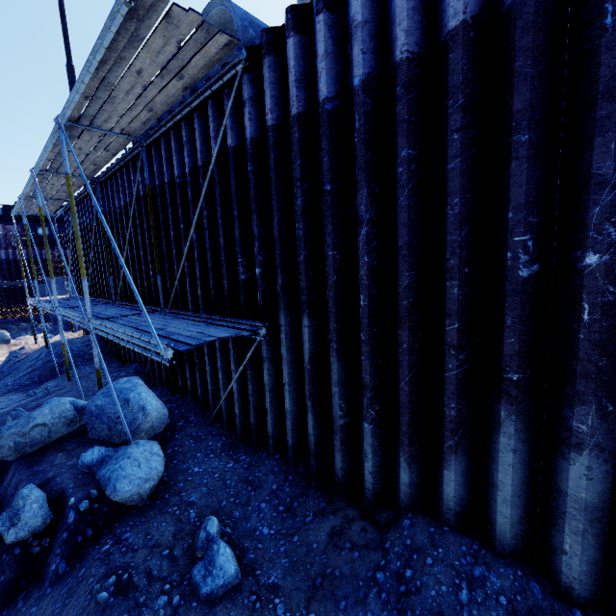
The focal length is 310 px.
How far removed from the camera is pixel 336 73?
3.61 meters

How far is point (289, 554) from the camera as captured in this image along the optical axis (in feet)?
12.3

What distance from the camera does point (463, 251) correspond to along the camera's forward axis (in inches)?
114

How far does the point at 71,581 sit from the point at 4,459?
10.1 feet

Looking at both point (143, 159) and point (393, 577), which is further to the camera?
point (143, 159)

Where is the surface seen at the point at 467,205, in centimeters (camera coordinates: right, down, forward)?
(146, -94, 283)

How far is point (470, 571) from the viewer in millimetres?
2902

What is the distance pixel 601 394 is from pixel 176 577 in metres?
4.69

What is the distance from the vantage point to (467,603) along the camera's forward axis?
2.71 m

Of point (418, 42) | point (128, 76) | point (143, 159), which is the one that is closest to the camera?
point (418, 42)

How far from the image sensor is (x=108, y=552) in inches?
158

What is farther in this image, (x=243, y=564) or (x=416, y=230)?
(x=243, y=564)

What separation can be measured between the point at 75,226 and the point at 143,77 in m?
3.20

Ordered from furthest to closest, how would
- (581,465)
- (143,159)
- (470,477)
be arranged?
(143,159), (470,477), (581,465)

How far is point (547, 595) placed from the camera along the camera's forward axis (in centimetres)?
269

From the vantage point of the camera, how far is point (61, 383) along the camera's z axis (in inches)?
372

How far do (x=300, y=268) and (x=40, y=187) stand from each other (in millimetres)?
11363

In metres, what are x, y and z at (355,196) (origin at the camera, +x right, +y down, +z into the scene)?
(0.56, -1.31, 3.62)

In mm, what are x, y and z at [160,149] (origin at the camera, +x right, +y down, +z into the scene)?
(-3328, -3566, 6938)

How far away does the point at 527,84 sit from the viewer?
2379 millimetres

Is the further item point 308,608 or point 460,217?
point 308,608

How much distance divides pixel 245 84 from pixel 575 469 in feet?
19.5

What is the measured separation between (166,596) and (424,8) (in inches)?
257
